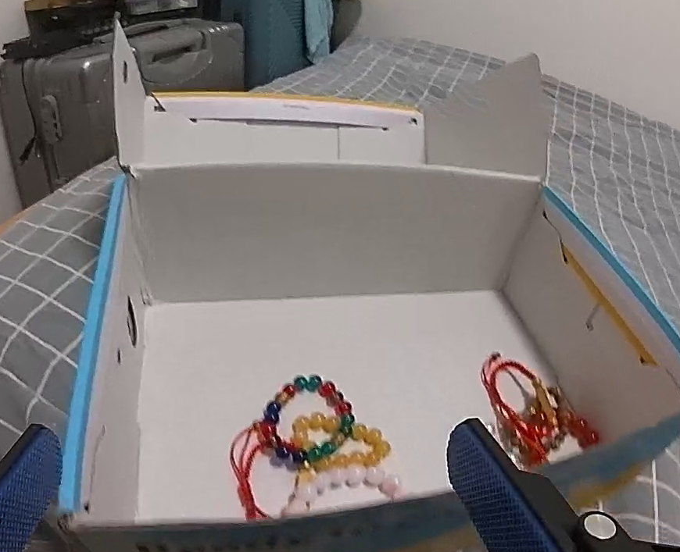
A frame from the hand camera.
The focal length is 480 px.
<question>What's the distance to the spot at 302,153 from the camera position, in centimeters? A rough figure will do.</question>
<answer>55 cm.</answer>
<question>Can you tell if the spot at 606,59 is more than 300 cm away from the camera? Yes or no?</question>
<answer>No.</answer>
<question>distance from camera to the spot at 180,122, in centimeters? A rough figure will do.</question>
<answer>50 cm.</answer>
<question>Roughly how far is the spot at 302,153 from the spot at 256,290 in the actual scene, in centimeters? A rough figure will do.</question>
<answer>23 cm.</answer>
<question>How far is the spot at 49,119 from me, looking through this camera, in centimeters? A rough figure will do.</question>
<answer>63 cm.</answer>
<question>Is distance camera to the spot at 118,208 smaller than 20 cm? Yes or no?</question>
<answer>No.</answer>
